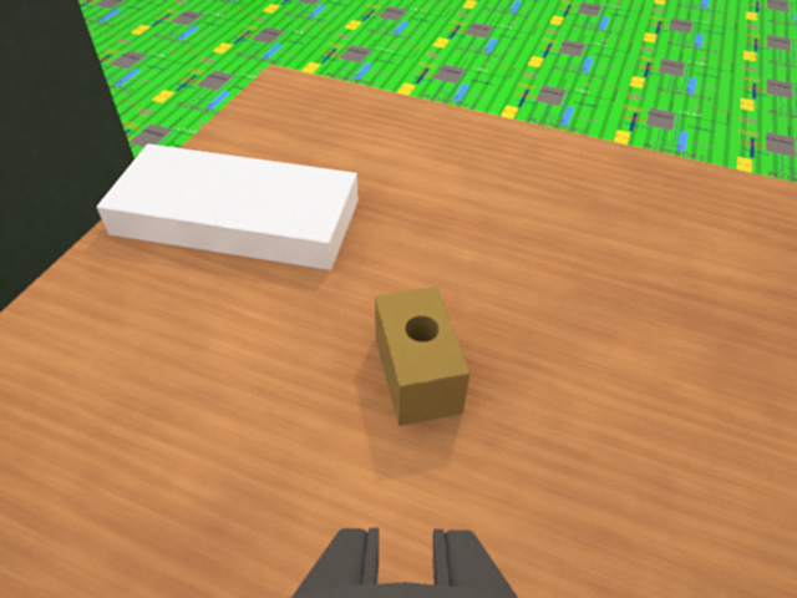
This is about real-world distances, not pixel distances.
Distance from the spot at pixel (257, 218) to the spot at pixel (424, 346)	16.4 cm
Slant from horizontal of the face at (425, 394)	90 deg
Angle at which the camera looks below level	48 deg
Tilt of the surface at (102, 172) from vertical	0 deg
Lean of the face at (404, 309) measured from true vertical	90 deg
